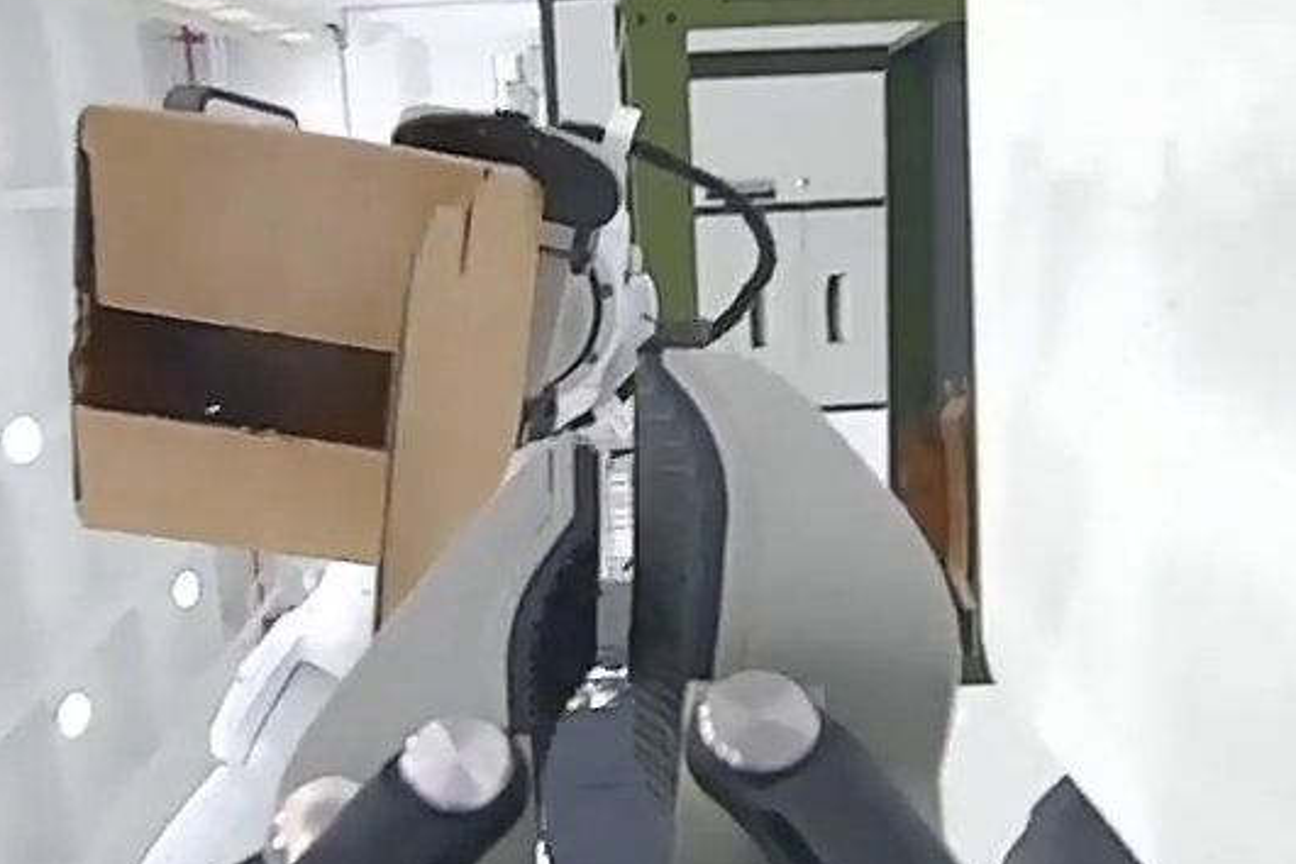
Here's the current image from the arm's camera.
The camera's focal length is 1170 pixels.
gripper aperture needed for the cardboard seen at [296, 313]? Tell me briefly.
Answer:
I'd say 87 millimetres.
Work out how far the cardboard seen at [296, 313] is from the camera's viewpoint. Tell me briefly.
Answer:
Roughly 221 millimetres from the viewpoint.
